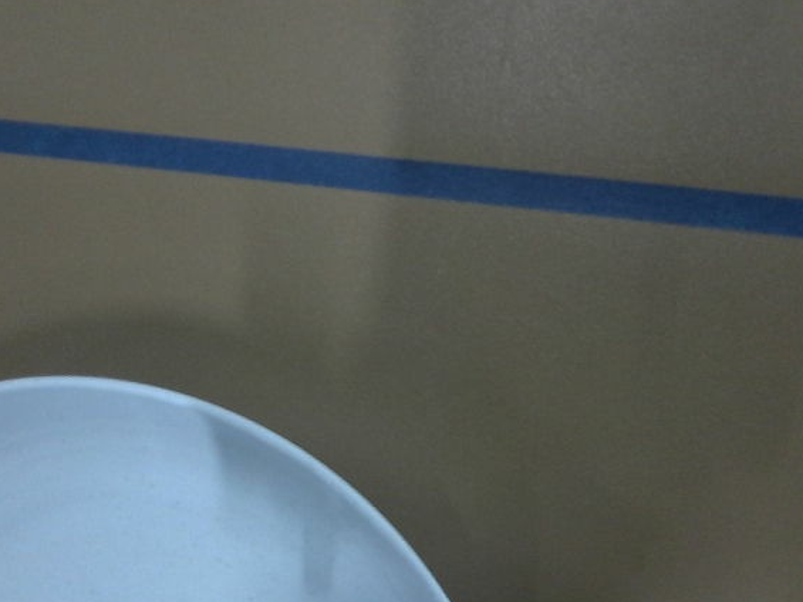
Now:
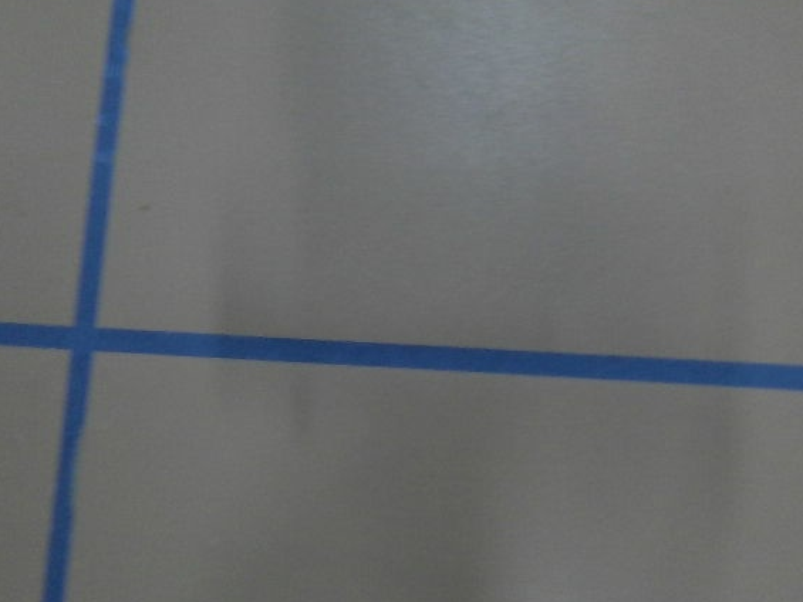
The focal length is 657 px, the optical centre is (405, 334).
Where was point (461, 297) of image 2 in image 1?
[212, 68]
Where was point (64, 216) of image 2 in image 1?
out of view
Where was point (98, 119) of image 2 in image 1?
out of view
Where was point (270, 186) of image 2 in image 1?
out of view
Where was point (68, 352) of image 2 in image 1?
out of view
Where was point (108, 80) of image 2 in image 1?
out of view
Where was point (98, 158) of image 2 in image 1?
out of view
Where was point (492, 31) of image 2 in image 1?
out of view
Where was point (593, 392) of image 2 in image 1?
[388, 217]
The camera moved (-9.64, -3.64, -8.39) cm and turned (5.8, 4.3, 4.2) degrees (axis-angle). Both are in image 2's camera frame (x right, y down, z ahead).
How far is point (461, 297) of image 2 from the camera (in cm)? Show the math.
Match in image 1: (212, 68)
Lens distortion: small
Corrected for the turn = (212, 68) rotated by (-5.8, -4.3, -4.2) degrees = (148, 153)
Disparity in x = 148 − 461 = -313 px
Pixels from centre = 148 − 405 = -257 px
Depth = (focal length × move right − pixels from centre × move ahead) ÷ disparity = (657 × (-9.64) − (-257) × (-8.39)) ÷ (-313) = (-6333.48 − 2156.23) ÷ (-313) = -8489.71 ÷ (-313) = 27.1 cm
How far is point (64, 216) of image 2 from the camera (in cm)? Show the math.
Match in image 1: out of view, so can't triangulate
Depth by eye ≈ 28.3 cm
